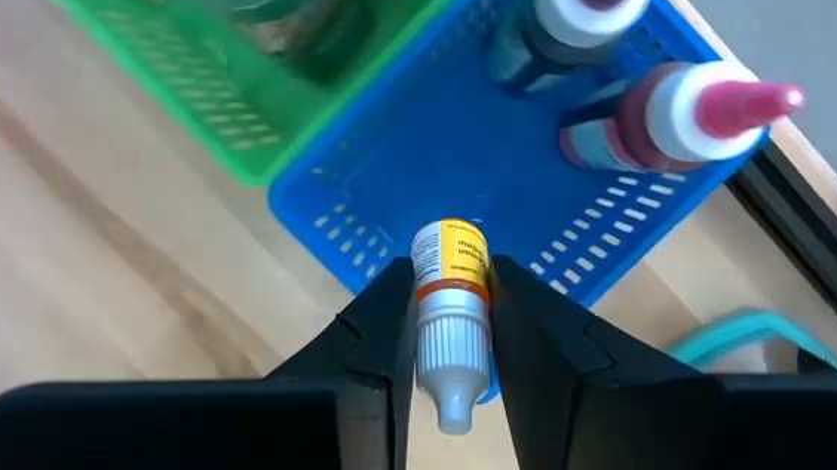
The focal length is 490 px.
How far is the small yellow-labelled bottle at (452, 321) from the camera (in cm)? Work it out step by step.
True size ≈ 4.3 cm
Endpoints: (449, 218), (457, 435)
Size in the image = sqrt((457 - 449)^2 + (435 - 218)^2) = 217 px
Distance = focal length * true size / size in the image = 490 * 4.3 / 217 = 9.7 cm
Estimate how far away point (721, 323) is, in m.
0.231
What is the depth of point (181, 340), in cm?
23.6
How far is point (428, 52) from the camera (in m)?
0.177
